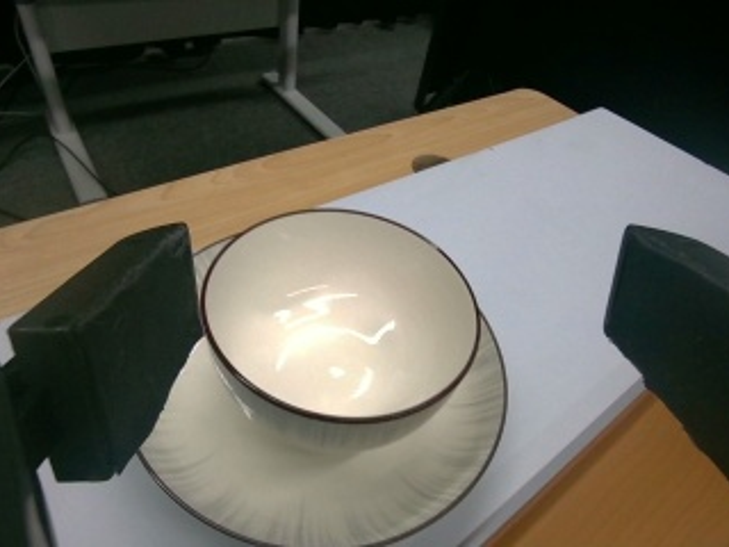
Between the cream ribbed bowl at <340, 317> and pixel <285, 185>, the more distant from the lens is pixel <285, 185>.
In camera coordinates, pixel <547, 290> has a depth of 336mm.
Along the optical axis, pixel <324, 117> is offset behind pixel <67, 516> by 1500mm.
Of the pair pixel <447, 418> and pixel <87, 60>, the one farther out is pixel <87, 60>.
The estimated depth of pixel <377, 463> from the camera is 229mm.
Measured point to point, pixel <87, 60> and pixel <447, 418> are 2013mm apart.
